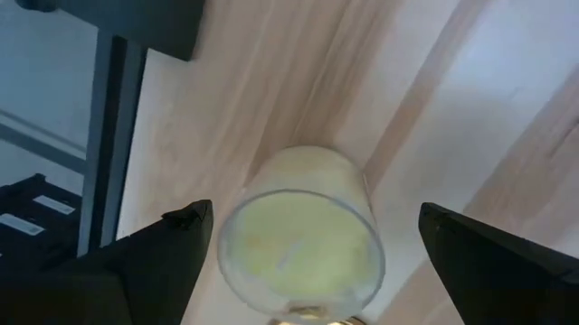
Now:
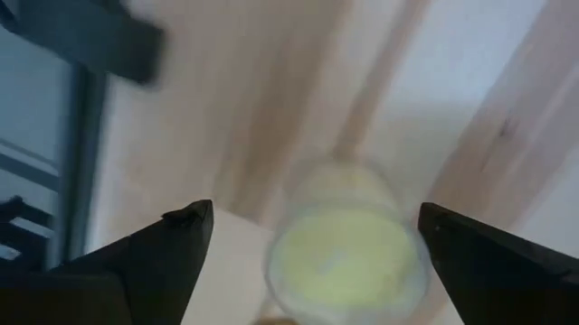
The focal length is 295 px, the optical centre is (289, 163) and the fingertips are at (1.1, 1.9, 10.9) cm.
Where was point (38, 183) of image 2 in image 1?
[63, 165]
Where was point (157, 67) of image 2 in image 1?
[197, 39]
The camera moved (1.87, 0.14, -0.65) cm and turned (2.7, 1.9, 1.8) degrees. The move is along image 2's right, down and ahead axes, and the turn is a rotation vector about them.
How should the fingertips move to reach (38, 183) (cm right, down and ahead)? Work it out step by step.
Match in image 1: (63, 165)
Lens distortion: small
With the camera's turn undone = (63, 165) rotated by (-2.7, -1.9, -1.8) degrees = (47, 187)
Disparity in x = 47 - 38 = 9 px, too small to triangulate
Depth ≈ 15.0 cm
Right of the camera = (x - centre x) × depth / focal length = (38 - 289) × 15.0 / 295 = -12.8 cm
Down from the camera = (y - centre y) × depth / focal length = (183 - 163) × 15.0 / 295 = 1.0 cm
From the fingertips = (right, down, depth) - fingertips = (-12.8, 1.0, 15.0) - (1.1, 1.9, 10.9) = (-13.9, -0.9, 4.1) cm
Is that point where the fingertips would close? no
